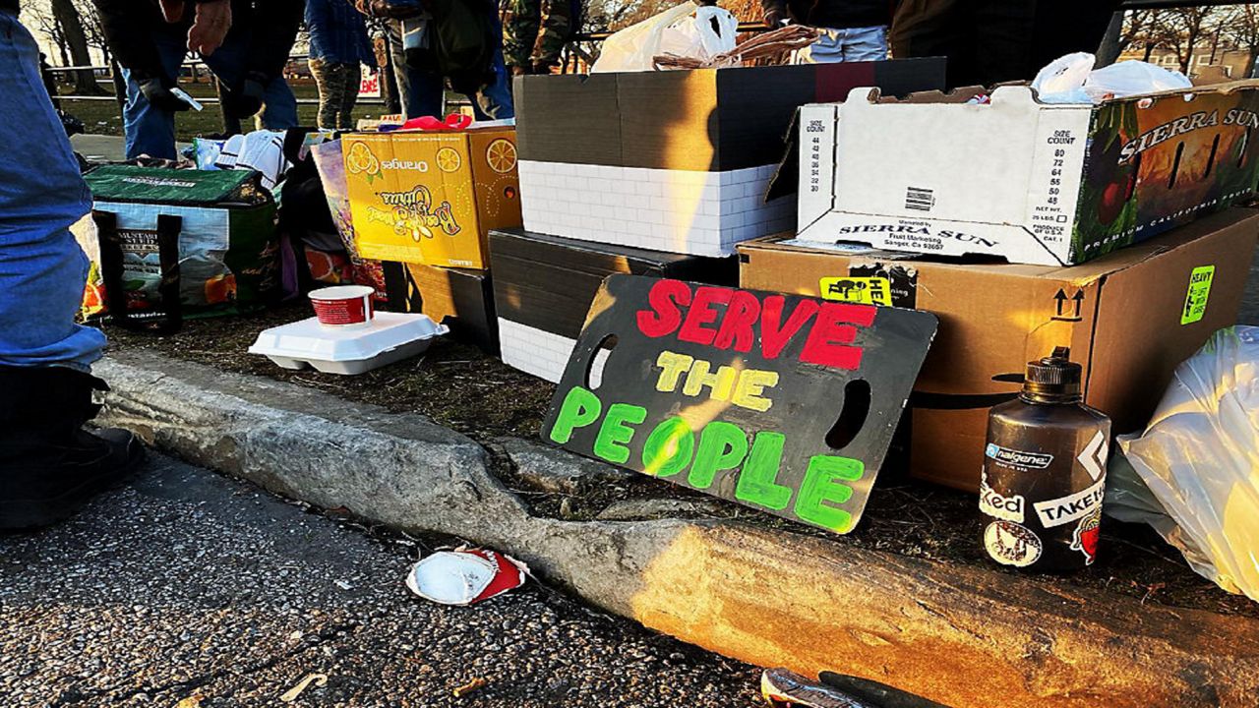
> Is the white plastic bag @ (x=1101, y=81) located more distant from the camera compared to the black water bottle @ (x=1046, y=473)?
1) No
2) Yes
2
> How far does the camera sit from the white styrofoam takeout container @ (x=347, y=343)?
1) 1.7 m
2) 3.1 m
1
> Determine whether the green insulated bag @ (x=180, y=243) is positioned at a distance of less than 5 m from the camera.
1) Yes
2) No
1
> camera to point (x=257, y=472) longer than camera to point (x=556, y=591)?
1) No
2) Yes
2
